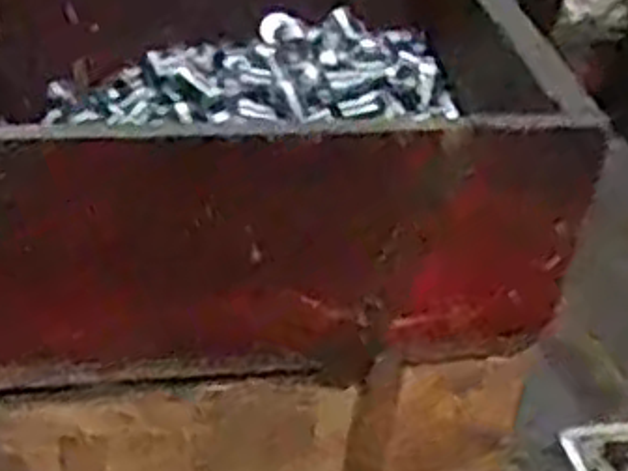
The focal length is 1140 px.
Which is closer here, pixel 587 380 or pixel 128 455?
pixel 128 455

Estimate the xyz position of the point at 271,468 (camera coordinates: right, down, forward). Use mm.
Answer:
(-26, 141, 686)

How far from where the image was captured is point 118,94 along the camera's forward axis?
726mm

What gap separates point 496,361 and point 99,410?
231mm

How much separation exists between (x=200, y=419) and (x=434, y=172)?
0.197 metres

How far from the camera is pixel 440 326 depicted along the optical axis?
2.091 ft

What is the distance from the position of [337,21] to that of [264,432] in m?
0.261

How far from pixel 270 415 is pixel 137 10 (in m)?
0.277

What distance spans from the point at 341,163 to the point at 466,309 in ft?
0.451

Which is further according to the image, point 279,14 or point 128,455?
point 279,14

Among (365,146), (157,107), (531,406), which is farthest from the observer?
(531,406)

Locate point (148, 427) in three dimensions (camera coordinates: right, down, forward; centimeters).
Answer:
(-9.4, 10.9, 63.8)

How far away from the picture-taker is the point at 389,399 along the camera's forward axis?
666 mm

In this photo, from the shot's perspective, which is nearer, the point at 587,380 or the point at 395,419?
the point at 395,419

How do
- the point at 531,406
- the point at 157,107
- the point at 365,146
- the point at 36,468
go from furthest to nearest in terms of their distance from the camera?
the point at 531,406 → the point at 157,107 → the point at 36,468 → the point at 365,146

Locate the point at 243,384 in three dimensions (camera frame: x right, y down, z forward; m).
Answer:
(-0.040, 0.084, 0.638)

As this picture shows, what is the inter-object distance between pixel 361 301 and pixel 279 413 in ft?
0.309

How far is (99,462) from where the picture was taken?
643 mm

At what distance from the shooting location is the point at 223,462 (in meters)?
0.674

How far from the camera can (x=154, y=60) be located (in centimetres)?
72.0

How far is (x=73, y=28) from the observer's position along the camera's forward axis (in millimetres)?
735

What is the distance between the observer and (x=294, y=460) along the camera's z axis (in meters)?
0.688

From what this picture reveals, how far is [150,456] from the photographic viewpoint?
654 mm
